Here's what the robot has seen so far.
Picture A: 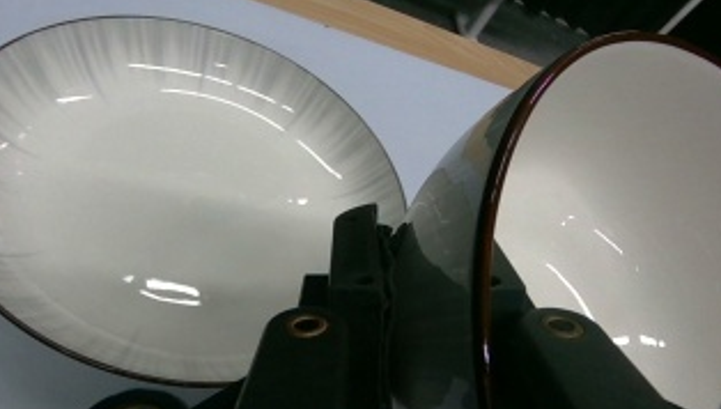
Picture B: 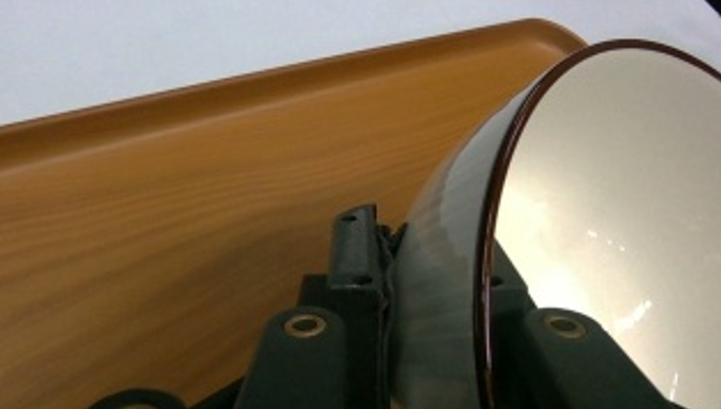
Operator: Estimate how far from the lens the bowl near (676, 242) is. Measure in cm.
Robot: 17.3cm
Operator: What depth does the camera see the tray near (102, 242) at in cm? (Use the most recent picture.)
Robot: 15.0cm
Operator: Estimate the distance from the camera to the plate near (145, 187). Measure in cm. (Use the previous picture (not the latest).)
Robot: 21.3cm
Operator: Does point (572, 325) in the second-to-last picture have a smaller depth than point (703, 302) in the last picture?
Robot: yes
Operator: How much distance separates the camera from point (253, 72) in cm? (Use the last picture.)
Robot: 19.5cm
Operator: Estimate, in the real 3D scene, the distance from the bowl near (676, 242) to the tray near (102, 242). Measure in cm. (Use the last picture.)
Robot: 19.0cm
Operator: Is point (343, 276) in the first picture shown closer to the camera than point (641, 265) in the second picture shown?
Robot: yes
